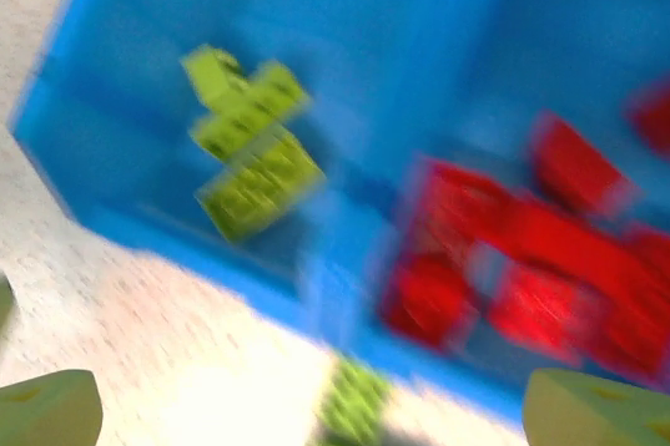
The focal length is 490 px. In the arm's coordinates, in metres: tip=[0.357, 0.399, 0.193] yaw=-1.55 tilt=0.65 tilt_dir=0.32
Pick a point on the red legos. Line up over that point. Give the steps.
Red legos: at (527, 270)
Going straight down, the gripper lands at: (373, 333)
Gap right in the picture ≈ 0.069 m
Gap up in the picture ≈ 0.027 m
Picture right, in the arm's axes = (cos(yaw), sin(yaw)) = (cos(-1.55), sin(-1.55)) = (0.021, -1.000)
Picture up, in the arm's axes = (-sin(yaw), cos(yaw)) = (1.000, 0.021)
Move = gap right × picture right + gap up × picture up = 0.069 × (0.021, -1.000) + 0.027 × (1.000, 0.021) = (0.028, -0.068) m
Target = tip + move = (0.357, 0.399) + (0.028, -0.068) = (0.385, 0.331) m
Distance to move = √(0.028² + (-0.068)²) = 0.074 m
Lined up before the move (within 0.02 m)? 0.074 ≥ 0.02, so no
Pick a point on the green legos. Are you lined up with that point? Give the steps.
Green legos: at (253, 138)
Going straight down, the gripper lands at: (373, 333)
Gap right in the picture ≈ -0.070 m
Gap up in the picture ≈ 0.106 m
Picture right, in the arm's axes = (cos(yaw), sin(yaw)) = (cos(-1.55), sin(-1.55)) = (0.021, -1.000)
Picture up, in the arm's axes = (-sin(yaw), cos(yaw)) = (1.000, 0.021)
Move = gap right × picture right + gap up × picture up = -0.070 × (0.021, -1.000) + 0.106 × (1.000, 0.021) = (0.105, 0.072) m
Target = tip + move = (0.357, 0.399) + (0.105, 0.072) = (0.462, 0.471) m
Distance to move = √(0.105² + 0.072²) = 0.127 m
Lined up (within 0.02 m)? 0.127 ≥ 0.02, so no
